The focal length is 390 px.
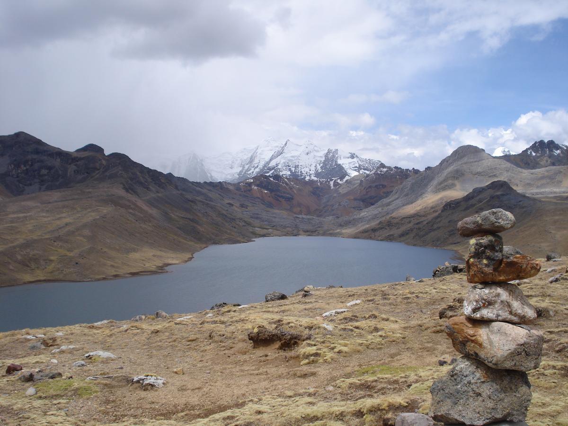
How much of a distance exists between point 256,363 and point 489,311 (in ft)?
42.5

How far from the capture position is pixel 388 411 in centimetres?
1137

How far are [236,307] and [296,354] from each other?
1725 cm

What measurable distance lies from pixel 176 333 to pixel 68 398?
11.2 metres

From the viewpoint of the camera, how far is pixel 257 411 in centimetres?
1292

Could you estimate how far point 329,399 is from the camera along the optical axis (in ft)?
44.6

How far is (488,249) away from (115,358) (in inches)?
814

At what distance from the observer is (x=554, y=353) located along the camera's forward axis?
15.5 meters

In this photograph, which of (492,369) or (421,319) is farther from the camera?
(421,319)

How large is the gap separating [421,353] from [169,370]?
1266 cm

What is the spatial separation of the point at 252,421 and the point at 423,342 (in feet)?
35.9

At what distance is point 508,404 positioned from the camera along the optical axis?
995 centimetres

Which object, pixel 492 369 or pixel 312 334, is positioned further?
pixel 312 334

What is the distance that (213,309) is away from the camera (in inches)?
1551

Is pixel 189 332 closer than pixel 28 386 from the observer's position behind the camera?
No

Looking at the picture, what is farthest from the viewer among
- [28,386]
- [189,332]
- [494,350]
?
[189,332]

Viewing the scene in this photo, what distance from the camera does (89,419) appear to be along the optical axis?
1384 centimetres

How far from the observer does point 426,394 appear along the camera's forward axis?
12.5 metres

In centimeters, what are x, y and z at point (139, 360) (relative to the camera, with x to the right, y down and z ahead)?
(-830, 849, 2211)

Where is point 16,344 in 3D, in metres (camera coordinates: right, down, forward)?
(-18.78, 9.23, 27.09)

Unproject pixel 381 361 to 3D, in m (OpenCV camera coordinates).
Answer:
(4.49, 6.85, 17.78)

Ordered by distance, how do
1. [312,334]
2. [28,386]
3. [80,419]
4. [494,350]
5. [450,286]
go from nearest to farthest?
[494,350]
[80,419]
[28,386]
[312,334]
[450,286]

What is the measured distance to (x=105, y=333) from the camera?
2955 centimetres
